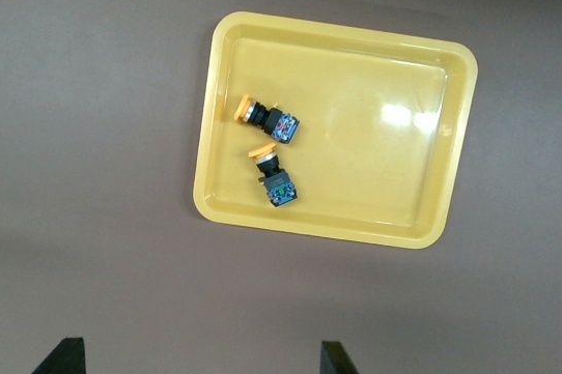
**Is the yellow tray seen at x=386, y=160 small enough across to fit a 10 cm opening? Return JSON.**
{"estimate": false}

